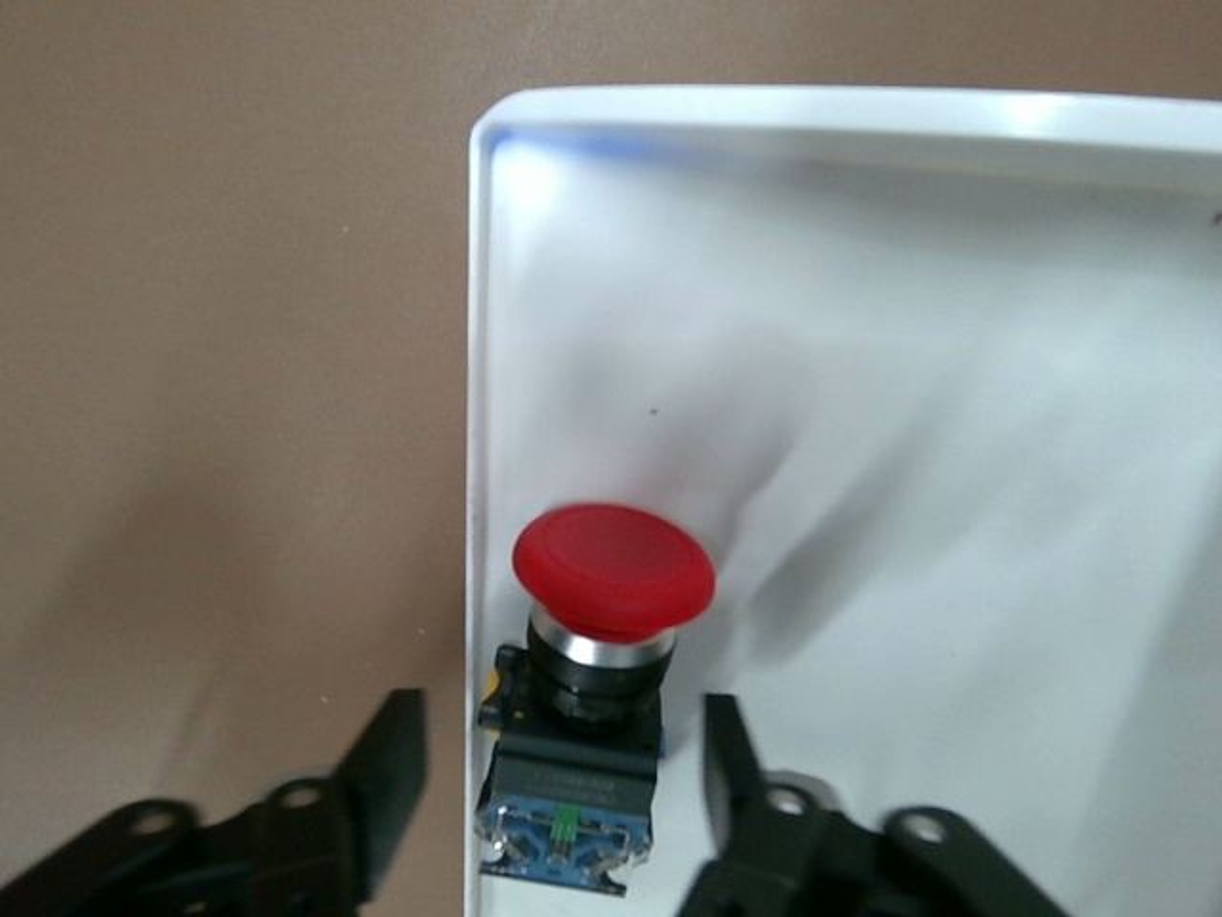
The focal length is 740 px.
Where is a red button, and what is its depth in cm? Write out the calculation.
Position in the image: (617, 574)
Edges: (518, 573), (713, 573)
Size in pixels = 713 - 518 = 195 px
True size ~ 3.8 cm
Distance = focal length * true size / size in pixels = 740 * 3.8 / 195 = 14.4 cm
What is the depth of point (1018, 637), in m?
0.171
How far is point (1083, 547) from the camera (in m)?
0.161
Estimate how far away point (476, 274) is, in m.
0.146
